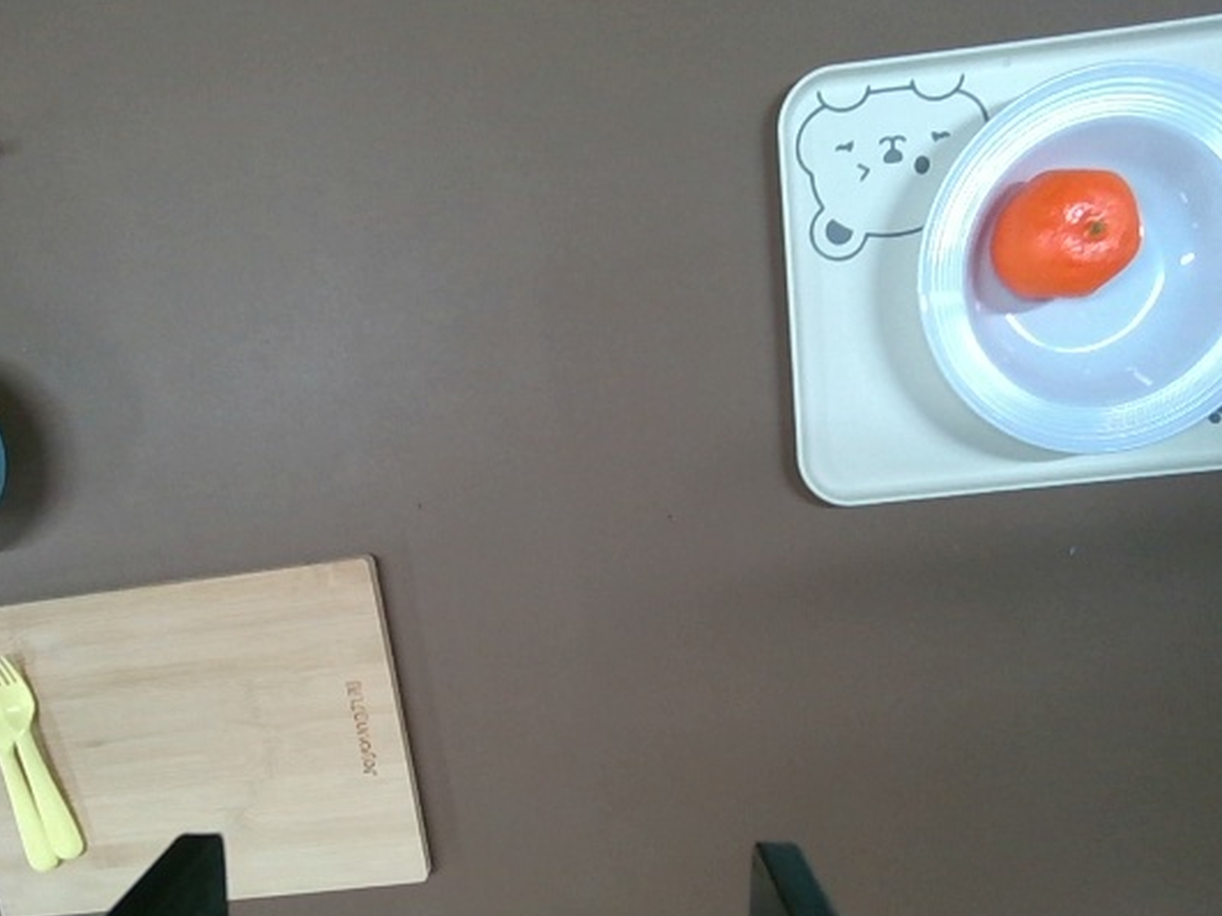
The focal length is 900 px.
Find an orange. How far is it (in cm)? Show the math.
Position in the image: (1068, 233)
Opposite edges: (1065, 171), (1065, 295)
Size in the image = 295 - 171 = 124 px
Actual size: about 6.9 cm
Depth = focal length * actual size / size in the image = 900 * 6.9 / 124 = 50.1 cm
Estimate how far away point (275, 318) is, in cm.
58.4
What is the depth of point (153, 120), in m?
0.56
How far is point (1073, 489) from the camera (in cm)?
57.5
